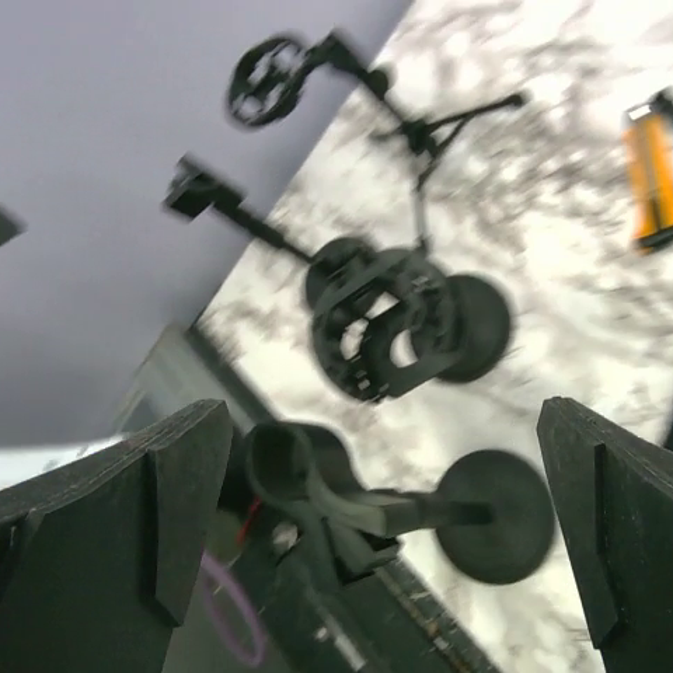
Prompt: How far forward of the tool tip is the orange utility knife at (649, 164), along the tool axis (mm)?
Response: 335 millimetres or so.

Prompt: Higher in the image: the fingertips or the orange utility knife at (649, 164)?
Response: In the image, the orange utility knife at (649, 164) appears higher than the fingertips.

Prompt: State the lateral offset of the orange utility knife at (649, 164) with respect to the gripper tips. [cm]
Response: It's 21.8 centimetres to the right.

